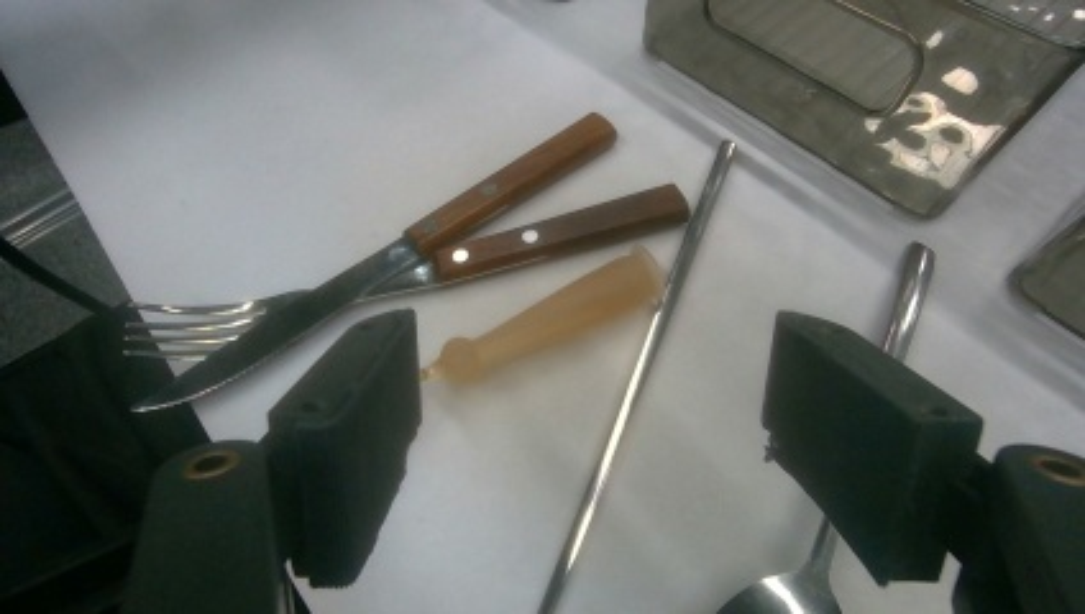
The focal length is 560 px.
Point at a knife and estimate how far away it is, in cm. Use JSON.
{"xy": [582, 141], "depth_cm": 22.9}
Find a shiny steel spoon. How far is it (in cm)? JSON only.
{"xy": [781, 589], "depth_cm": 14.0}
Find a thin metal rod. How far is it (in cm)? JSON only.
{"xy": [710, 195], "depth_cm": 22.3}
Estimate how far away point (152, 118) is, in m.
0.263
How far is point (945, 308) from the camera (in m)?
0.195
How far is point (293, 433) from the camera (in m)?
0.065
